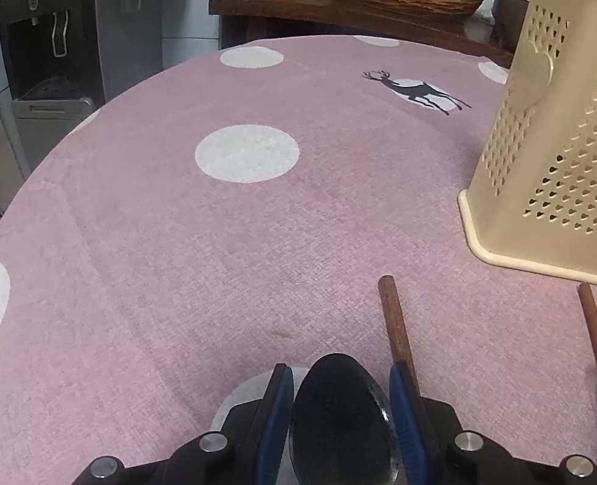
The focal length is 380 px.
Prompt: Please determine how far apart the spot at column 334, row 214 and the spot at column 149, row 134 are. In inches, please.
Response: About 6.1 in.

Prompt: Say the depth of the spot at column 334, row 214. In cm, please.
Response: The camera is 20.3 cm from the spot at column 334, row 214.

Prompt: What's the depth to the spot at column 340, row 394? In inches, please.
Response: That's 4.4 in.

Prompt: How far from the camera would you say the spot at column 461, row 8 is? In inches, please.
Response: Approximately 25.1 in.

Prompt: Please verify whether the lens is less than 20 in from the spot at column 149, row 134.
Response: yes

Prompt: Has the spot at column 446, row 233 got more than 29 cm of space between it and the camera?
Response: no

